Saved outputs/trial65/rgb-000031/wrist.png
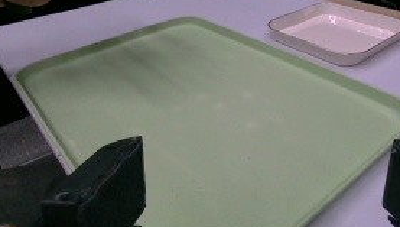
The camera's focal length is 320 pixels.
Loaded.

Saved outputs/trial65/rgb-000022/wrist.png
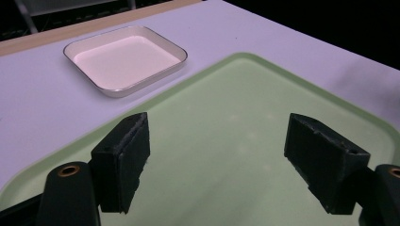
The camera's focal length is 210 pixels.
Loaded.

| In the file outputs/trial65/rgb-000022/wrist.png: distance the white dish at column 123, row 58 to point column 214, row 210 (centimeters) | 27.8 |
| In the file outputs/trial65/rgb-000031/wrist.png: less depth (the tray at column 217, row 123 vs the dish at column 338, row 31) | tray |
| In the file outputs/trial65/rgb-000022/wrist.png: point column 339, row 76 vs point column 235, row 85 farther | point column 339, row 76 |
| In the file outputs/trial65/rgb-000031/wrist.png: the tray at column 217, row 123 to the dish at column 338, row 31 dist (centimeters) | 27.2 |
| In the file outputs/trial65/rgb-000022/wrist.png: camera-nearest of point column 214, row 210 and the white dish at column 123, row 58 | point column 214, row 210 |
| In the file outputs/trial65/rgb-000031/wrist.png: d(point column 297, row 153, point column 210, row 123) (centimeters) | 8.7 |
